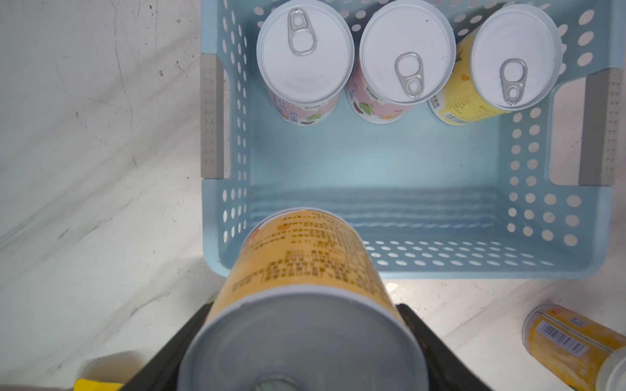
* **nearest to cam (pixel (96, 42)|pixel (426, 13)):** pixel (426, 13)
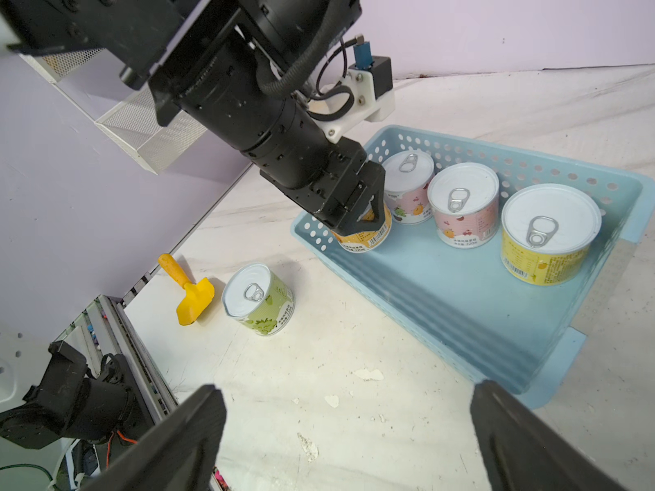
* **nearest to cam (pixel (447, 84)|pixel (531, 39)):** pixel (531, 39)
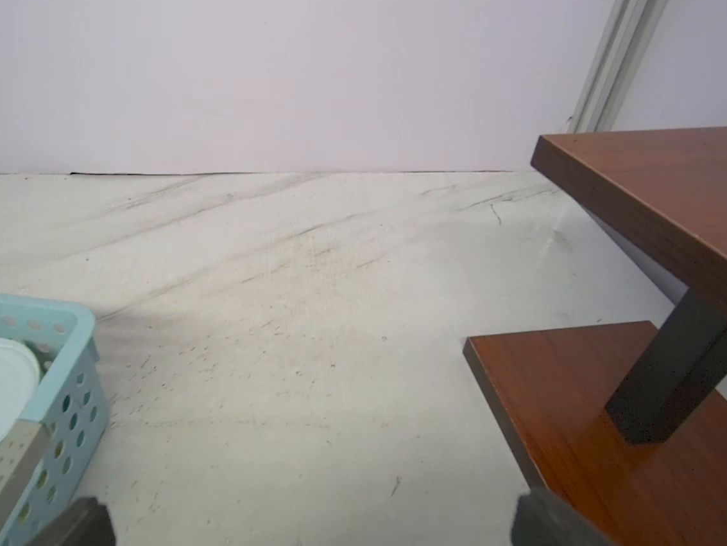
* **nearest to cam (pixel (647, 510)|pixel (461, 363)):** pixel (647, 510)
